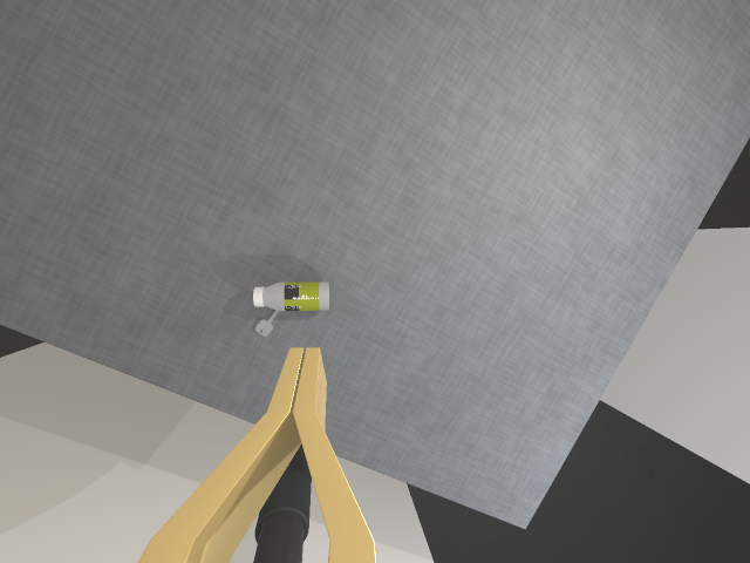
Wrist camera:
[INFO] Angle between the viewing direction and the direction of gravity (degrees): 12 deg
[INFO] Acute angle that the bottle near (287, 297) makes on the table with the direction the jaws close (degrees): 1 deg
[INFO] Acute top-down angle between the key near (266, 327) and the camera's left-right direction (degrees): 51 deg
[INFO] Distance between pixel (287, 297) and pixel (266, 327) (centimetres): 8 centimeters
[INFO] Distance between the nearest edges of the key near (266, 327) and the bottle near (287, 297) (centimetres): 1 centimeter
